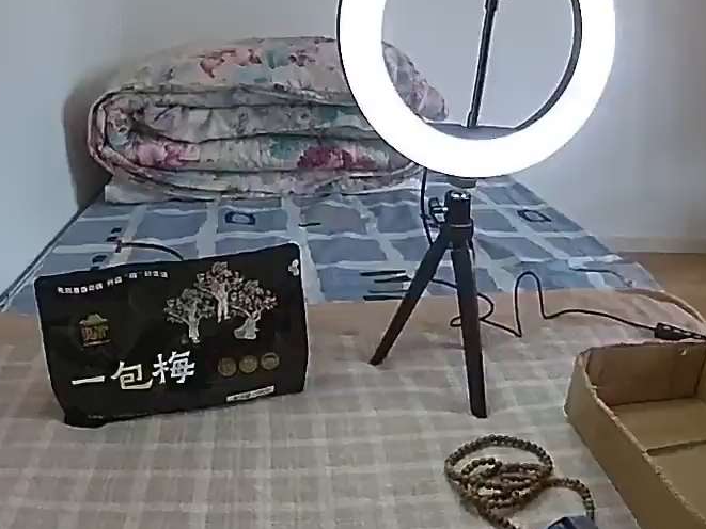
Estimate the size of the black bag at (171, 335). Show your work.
Real size ≈ 23.4 cm
Opposite edges: (46, 354), (305, 315)
Size in pixels = √((305 - 46)² + (354 - 315)²) = 262 px
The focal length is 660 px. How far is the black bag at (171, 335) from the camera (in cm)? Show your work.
Distance = focal length × real size / size in pixels = 660 × 23.4 / 262 = 58.9 cm
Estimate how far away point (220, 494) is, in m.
0.493
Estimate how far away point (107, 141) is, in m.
1.273
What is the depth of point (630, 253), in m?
1.905
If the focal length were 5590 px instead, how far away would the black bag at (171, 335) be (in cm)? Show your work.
Distance = focal length × real size / size in pixels = 5590 × 23.4 / 262 = 499.3 cm
